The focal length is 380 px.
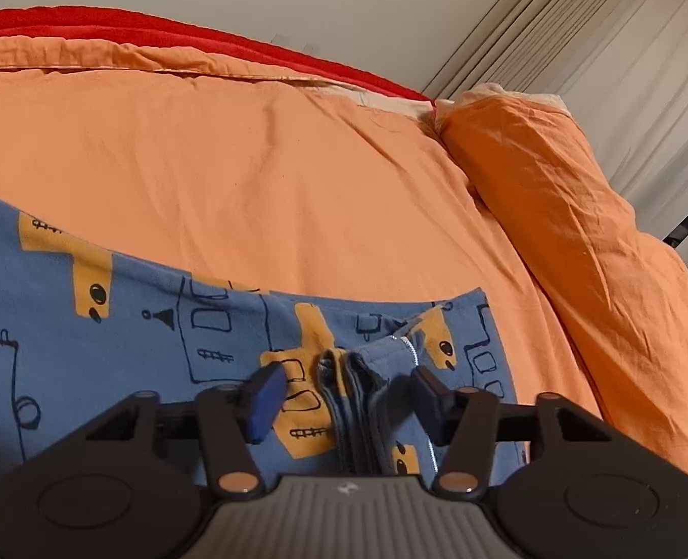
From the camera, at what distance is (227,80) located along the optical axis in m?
0.30

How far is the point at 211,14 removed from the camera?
3.409 ft

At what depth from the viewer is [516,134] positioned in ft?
1.38

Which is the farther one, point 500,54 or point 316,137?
point 500,54

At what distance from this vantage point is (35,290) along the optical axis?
0.10 metres

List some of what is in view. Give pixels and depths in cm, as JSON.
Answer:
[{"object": "orange pillow", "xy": [597, 235], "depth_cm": 34.1}, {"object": "orange bed cover", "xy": [243, 159], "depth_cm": 23.6}, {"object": "fabric", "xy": [350, 387], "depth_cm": 15.2}, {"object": "pants", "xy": [91, 327], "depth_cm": 11.2}]

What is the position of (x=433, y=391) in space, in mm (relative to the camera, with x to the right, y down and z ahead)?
(28, 35, 111)

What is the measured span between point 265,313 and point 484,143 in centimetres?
42.1

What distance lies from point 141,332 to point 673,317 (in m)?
0.48

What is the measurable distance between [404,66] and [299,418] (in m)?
2.23

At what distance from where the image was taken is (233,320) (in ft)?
0.49

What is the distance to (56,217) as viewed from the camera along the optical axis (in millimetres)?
131

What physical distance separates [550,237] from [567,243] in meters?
0.02

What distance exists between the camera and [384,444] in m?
0.14

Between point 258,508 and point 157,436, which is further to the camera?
point 157,436

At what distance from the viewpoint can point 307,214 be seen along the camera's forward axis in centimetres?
23.8

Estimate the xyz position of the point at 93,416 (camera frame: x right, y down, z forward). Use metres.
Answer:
(-0.080, 0.043, 0.095)

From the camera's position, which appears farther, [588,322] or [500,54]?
[500,54]
